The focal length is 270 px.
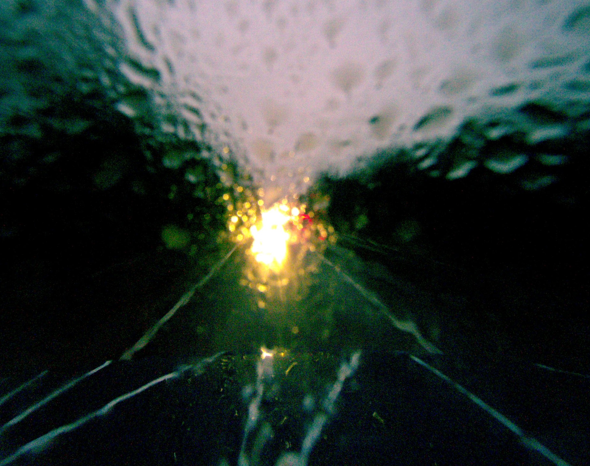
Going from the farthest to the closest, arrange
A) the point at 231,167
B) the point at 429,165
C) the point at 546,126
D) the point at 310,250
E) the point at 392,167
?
the point at 231,167
the point at 392,167
the point at 429,165
the point at 546,126
the point at 310,250

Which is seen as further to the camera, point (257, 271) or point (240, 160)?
point (240, 160)

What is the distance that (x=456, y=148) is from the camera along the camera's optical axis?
24.7 meters

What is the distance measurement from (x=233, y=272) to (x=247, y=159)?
188ft

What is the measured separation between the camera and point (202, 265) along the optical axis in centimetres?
907

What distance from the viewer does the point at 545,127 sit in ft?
58.2

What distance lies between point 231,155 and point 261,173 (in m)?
7.89

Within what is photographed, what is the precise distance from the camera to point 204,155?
119 ft

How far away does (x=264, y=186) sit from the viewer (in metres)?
60.7

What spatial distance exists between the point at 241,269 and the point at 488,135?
20758 mm

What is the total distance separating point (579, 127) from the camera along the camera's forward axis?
19.9 metres

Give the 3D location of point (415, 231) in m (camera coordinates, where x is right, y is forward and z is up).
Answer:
(9.44, 22.29, 0.15)

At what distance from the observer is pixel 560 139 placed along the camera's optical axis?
19723mm

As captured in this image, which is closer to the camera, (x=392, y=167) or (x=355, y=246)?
(x=355, y=246)

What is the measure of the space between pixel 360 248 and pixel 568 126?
18903mm

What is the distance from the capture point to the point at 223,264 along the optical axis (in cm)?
883

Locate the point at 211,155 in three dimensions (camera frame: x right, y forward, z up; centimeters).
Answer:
(-1077, 3299, 994)

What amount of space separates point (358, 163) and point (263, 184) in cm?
2240

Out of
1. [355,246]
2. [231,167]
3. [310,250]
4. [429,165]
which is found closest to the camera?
[310,250]

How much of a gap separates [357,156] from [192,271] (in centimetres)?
4407

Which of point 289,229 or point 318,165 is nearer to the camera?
point 289,229

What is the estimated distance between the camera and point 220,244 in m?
14.9

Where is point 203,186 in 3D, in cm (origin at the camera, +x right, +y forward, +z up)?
(-1345, 3788, 678)
